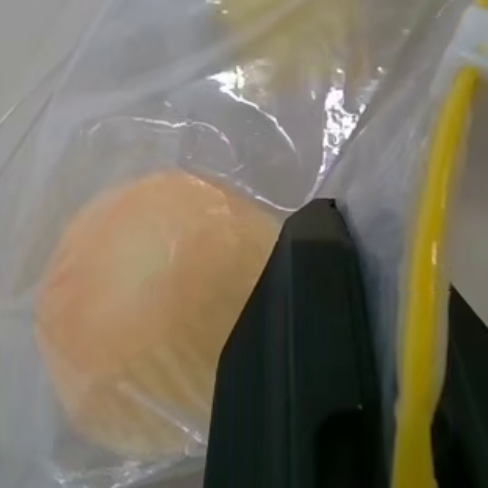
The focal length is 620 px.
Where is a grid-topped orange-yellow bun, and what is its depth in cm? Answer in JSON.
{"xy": [158, 263], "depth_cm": 13.9}
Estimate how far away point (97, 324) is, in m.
0.136
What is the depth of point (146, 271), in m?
0.139
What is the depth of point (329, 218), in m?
0.084
